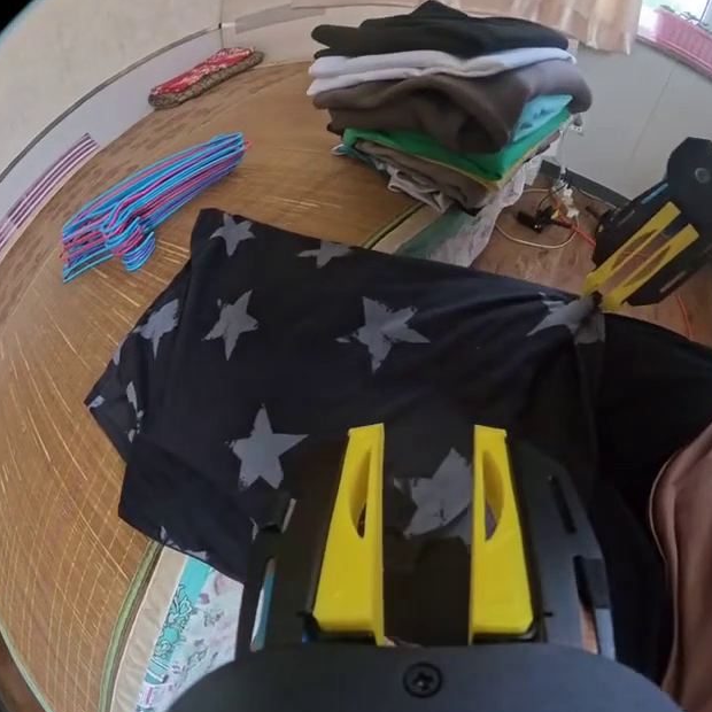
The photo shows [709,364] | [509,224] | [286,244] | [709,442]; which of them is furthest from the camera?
[509,224]

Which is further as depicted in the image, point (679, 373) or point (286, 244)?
point (286, 244)

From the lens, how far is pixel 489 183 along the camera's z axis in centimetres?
40.0

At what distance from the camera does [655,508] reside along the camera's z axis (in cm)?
17.3

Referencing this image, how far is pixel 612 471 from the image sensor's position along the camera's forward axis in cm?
22.0

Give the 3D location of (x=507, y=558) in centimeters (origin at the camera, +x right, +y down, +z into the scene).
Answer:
(3.3, 4.6, 5.9)

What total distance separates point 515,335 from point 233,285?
35.5 cm

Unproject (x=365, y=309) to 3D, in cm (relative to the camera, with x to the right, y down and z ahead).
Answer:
(1.0, -5.0, 35.4)

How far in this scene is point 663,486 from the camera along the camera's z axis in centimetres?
17.6

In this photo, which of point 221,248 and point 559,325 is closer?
point 559,325

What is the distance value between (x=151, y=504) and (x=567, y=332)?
17.60 inches

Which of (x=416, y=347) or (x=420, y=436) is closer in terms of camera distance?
(x=420, y=436)

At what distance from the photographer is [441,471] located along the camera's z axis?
0.731ft

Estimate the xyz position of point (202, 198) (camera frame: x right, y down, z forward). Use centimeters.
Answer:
(-33.9, -34.5, 64.6)

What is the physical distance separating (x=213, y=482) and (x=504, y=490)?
310 mm

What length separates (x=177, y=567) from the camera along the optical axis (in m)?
0.281

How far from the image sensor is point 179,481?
308 millimetres

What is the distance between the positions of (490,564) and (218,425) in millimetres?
325

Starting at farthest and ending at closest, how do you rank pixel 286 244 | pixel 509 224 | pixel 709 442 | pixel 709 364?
pixel 509 224
pixel 286 244
pixel 709 364
pixel 709 442

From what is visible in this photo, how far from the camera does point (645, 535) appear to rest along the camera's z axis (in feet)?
0.546

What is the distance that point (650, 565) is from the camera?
14.6 cm

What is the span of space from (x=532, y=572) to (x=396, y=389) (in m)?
0.236

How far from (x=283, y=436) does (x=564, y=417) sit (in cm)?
25.3
